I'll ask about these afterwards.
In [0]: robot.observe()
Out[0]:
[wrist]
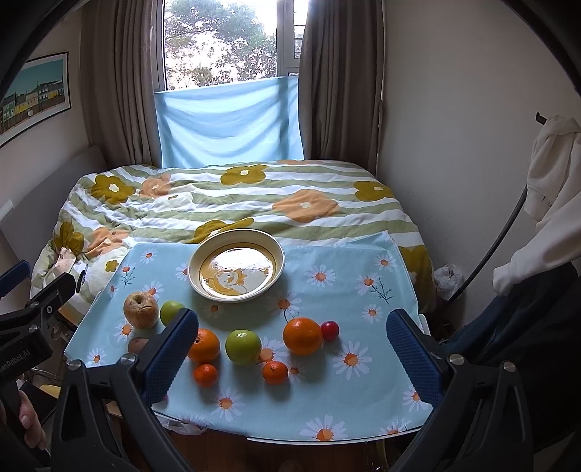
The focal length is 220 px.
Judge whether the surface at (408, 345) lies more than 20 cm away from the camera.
Nope.
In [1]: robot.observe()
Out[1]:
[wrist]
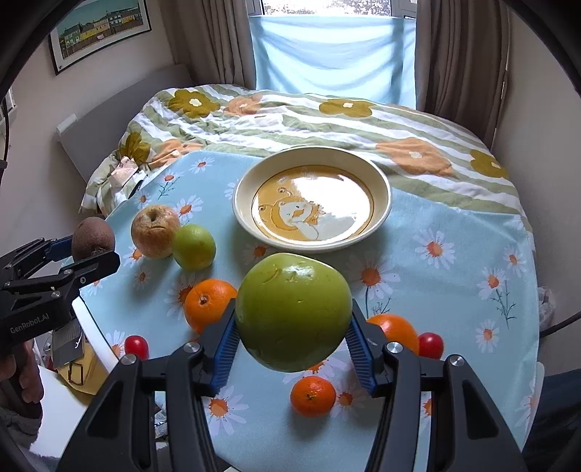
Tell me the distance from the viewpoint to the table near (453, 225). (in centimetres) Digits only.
24.9
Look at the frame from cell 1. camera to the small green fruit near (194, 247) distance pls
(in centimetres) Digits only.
22.0
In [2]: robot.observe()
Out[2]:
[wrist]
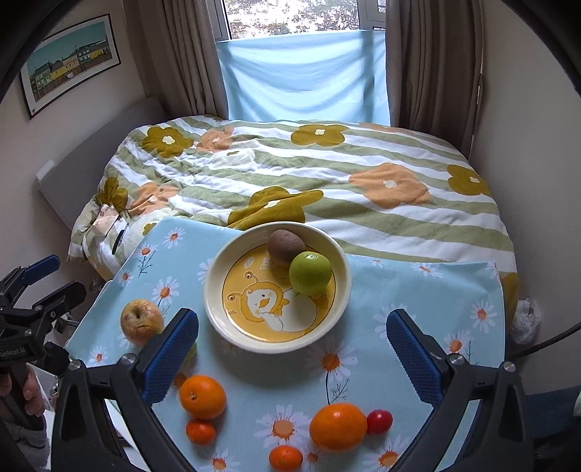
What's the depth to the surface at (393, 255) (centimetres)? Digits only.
53.6
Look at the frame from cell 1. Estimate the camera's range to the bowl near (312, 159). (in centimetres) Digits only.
33.0
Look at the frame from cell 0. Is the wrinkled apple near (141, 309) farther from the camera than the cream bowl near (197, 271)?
Nope.
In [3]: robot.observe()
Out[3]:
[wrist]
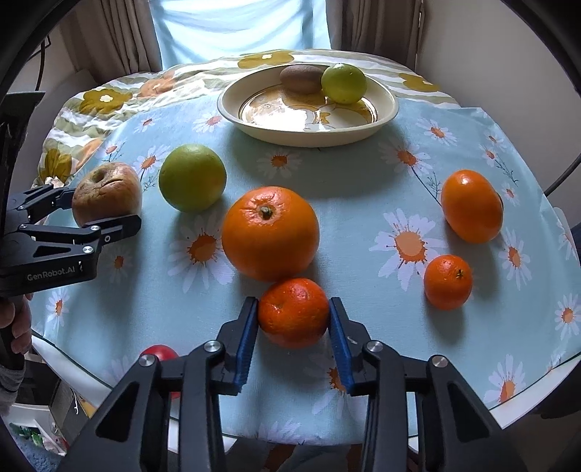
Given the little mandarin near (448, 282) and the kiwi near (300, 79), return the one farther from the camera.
kiwi
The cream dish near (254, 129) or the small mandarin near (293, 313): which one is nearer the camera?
small mandarin
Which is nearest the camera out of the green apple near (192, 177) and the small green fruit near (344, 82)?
green apple
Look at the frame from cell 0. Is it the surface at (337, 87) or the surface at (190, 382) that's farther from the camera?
surface at (337, 87)
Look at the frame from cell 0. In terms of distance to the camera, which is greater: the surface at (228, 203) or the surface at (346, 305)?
surface at (228, 203)
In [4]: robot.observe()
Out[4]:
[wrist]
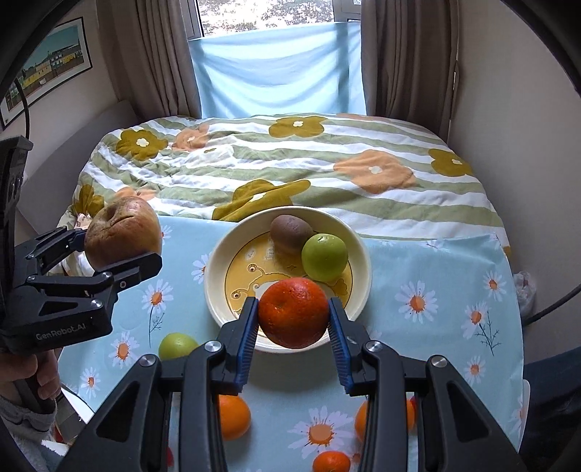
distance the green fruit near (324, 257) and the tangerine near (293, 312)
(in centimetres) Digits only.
14.8
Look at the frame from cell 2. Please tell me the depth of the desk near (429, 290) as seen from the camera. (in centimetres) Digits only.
27.7
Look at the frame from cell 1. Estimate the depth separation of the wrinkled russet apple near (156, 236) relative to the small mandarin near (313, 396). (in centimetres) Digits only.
9.0
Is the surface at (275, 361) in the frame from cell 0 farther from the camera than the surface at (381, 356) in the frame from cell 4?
Yep.
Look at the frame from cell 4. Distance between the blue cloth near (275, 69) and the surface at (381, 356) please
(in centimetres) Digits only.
153.5
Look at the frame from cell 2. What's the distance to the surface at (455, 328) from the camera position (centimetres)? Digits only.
23.3
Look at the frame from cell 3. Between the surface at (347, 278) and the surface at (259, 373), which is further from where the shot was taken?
surface at (347, 278)
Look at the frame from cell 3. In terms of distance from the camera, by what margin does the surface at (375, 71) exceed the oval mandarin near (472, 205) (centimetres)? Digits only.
57.8
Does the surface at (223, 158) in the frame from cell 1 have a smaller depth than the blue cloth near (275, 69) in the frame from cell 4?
Yep.
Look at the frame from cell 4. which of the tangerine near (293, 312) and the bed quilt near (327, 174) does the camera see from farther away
bed quilt
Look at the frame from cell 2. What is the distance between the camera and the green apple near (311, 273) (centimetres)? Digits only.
26.5
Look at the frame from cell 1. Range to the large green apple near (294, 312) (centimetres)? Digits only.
8.2
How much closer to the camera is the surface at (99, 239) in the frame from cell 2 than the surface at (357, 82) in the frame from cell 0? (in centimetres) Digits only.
38.2
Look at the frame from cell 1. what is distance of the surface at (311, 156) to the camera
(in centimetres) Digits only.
32.8
